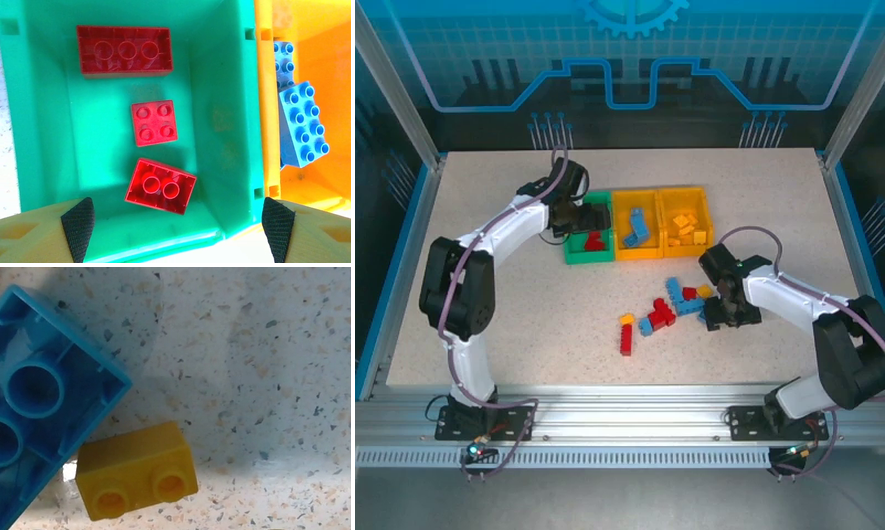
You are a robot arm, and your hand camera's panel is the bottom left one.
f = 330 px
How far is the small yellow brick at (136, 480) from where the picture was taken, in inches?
Roughly 3.4 in from the viewpoint.
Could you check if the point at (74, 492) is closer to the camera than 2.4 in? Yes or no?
No.
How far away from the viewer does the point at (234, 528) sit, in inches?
Somewhere near 4.7 in.
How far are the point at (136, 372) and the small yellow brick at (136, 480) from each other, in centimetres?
Estimated: 3.2 cm.
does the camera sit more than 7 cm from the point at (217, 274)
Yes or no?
Yes.
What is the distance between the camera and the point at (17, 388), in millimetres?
Roughly 73 mm.
